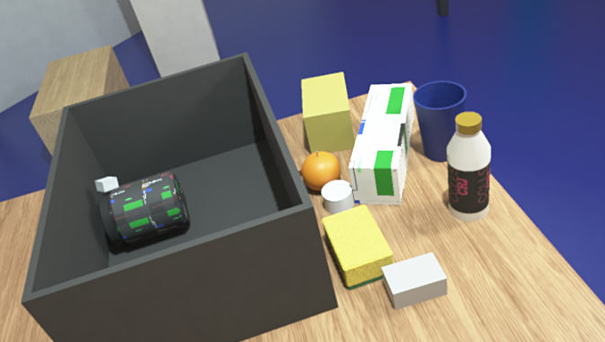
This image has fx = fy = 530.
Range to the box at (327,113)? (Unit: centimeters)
83.8 cm
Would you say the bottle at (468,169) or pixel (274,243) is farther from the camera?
The bottle at (468,169)
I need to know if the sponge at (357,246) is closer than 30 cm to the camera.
No
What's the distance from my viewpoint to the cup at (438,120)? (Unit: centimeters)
75.4 cm
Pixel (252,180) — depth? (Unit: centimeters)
86.4 cm
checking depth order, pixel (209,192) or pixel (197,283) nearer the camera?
Pixel (197,283)
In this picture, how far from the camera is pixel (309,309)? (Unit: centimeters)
63.3 cm
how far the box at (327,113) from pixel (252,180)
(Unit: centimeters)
16.3 cm
